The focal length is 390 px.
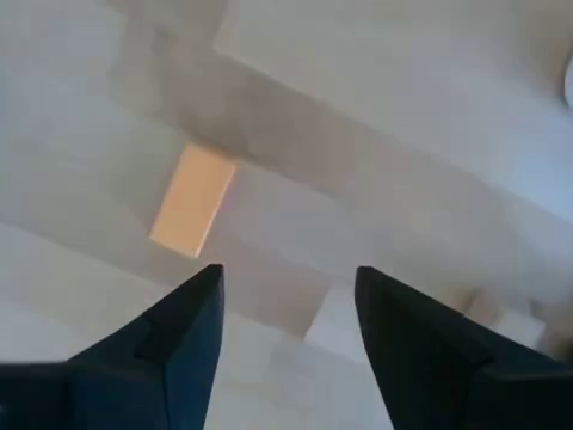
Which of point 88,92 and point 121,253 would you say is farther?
point 121,253

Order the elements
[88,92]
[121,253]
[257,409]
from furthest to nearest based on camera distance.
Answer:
[257,409] > [121,253] > [88,92]

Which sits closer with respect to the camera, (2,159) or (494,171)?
(2,159)

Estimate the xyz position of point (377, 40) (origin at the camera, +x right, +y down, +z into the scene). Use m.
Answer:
(0.051, -0.098, 0.220)

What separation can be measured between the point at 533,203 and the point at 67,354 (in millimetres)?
320

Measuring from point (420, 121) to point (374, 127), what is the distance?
0.091 ft

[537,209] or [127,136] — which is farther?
[537,209]

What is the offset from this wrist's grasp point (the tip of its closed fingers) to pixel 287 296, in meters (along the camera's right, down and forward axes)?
(-0.002, 0.035, 0.144)

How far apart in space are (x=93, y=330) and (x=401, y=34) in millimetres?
265

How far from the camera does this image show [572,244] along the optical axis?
262 mm

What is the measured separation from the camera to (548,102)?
23.8 centimetres

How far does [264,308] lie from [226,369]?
0.174ft

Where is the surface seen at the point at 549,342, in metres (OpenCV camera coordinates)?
(0.182, 0.088, 0.280)

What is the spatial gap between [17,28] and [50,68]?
2.7cm

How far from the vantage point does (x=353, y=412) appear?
28.1cm

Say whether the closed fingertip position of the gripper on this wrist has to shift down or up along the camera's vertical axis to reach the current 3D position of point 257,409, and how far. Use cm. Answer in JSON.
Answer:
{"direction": "down", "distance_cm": 12.0}

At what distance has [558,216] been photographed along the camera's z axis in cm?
25.7

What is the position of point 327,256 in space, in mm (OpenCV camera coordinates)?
(26, 26, 249)

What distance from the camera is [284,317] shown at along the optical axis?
0.843 ft

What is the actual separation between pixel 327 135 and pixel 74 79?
149mm

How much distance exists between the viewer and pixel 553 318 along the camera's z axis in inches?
10.82

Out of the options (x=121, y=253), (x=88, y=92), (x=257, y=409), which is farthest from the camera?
(x=257, y=409)

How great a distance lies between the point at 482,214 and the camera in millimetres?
252

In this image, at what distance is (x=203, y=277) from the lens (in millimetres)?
91

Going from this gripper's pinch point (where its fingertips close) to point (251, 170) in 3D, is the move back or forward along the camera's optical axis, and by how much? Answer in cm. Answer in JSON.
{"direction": "forward", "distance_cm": 12.1}

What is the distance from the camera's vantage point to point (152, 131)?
220 millimetres

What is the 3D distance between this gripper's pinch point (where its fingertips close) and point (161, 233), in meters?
0.133
